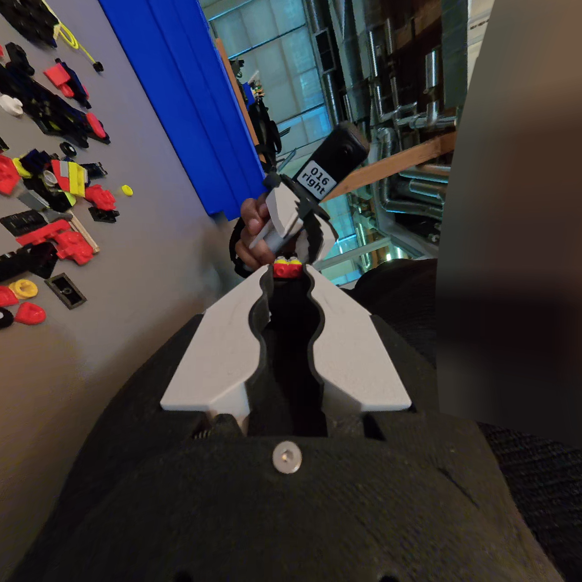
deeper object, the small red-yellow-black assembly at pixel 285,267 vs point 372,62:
point 372,62
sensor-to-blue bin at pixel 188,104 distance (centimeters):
31
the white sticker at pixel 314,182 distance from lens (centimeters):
29
